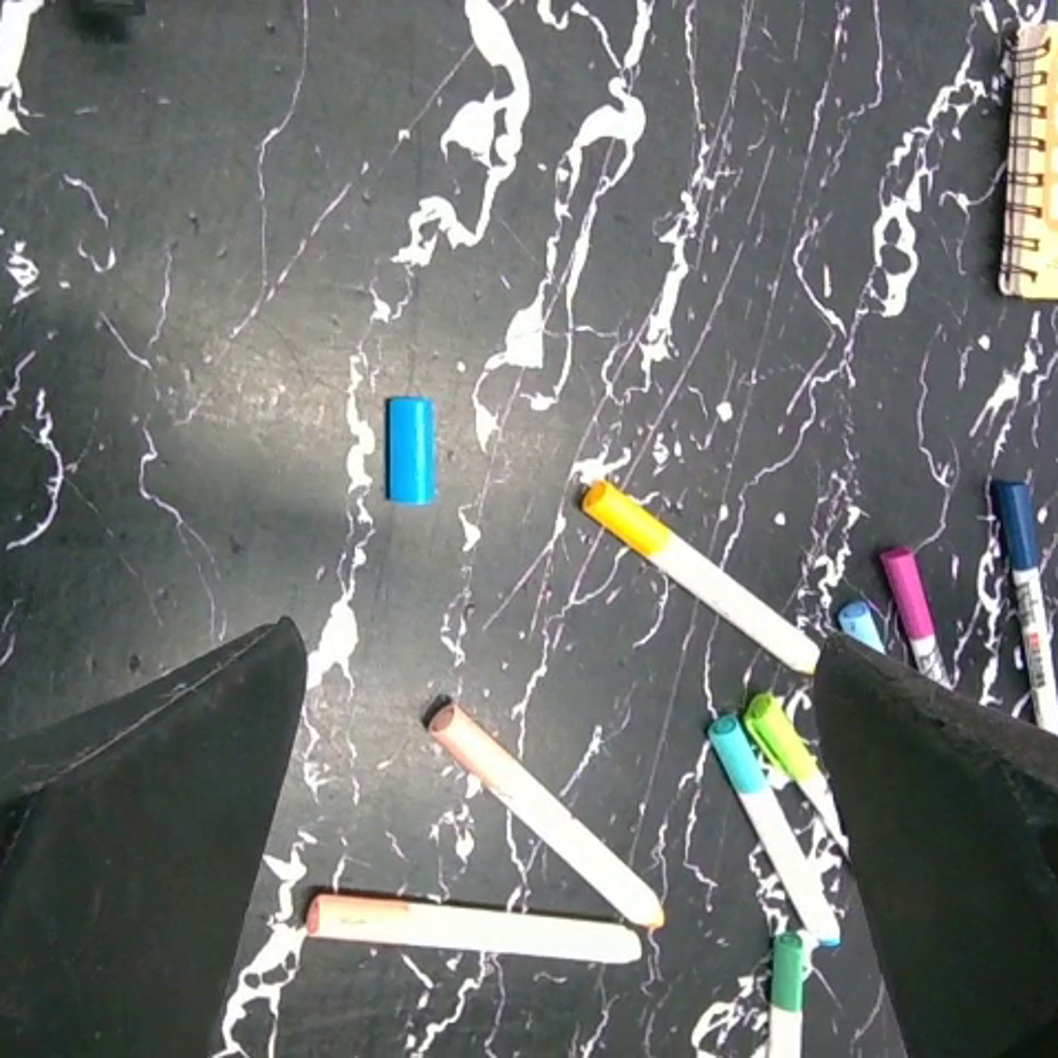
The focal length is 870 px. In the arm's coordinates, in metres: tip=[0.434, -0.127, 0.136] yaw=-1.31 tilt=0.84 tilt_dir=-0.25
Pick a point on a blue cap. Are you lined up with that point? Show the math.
Blue cap: pixel (411, 461)
Spot straight below the gripper: (365, 540)
Offset right in the picture ≈ 0.011 m
Offset up in the picture ≈ 0.023 m
Picture right, in the arm's axes = (cos(yaw), sin(yaw)) = (cos(-1.31), sin(-1.31)) = (0.258, -0.966)
Picture up, in the arm's axes = (-sin(yaw), cos(yaw)) = (0.966, 0.258)
Move = offset right · picture right + offset up · picture up = 0.011 · (0.258, -0.966) + 0.023 · (0.966, 0.258) = (0.025, -0.005) m
Target = tip + move = (0.434, -0.127) + (0.025, -0.005) = (0.459, -0.132) m
Length of the move = √(0.025² + (-0.005)²) = 0.025 m
Lined up (within 0.02 m)? 0.025 ≥ 0.02, so no
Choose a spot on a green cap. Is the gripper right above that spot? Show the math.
Green cap: pixel (772, 732)
Spot straight below the gripper: (365, 540)
Offset right in the picture ≈ 0.148 m
Offset up in the picture ≈ -0.084 m
Picture right, in the arm's axes = (cos(yaw), sin(yaw)) = (cos(-1.31), sin(-1.31)) = (0.258, -0.966)
Picture up, in the arm's axes = (-sin(yaw), cos(yaw)) = (0.966, 0.258)
Move = offset right · picture right + offset up · picture up = 0.148 · (0.258, -0.966) + (-0.084) · (0.966, 0.258) = (-0.043, -0.165) m
Target = tip + move = (0.434, -0.127) + (-0.043, -0.165) = (0.391, -0.292) m
Length of the move = √((-0.043)² + (-0.165)²) = 0.171 m
Lined up (within 0.02 m)? 0.171 ≥ 0.02, so no
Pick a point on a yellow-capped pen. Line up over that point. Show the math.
Yellow-capped pen: pixel (611, 508)
Spot straight below the gripper: (365, 540)
Offset right in the picture ≈ 0.077 m
Offset up in the picture ≈ 0.006 m
Picture right, in the arm's axes = (cos(yaw), sin(yaw)) = (cos(-1.31), sin(-1.31)) = (0.258, -0.966)
Picture up, in the arm's axes = (-sin(yaw), cos(yaw)) = (0.966, 0.258)
Move = offset right · picture right + offset up · picture up = 0.077 · (0.258, -0.966) + 0.006 · (0.966, 0.258) = (0.026, -0.073) m
Target = tip + move = (0.434, -0.127) + (0.026, -0.073) = (0.460, -0.200) m
Length of the move = √(0.026² + (-0.073)²) = 0.077 m
Lined up before moving (within 0.02 m)? 0.077 ≥ 0.02, so no
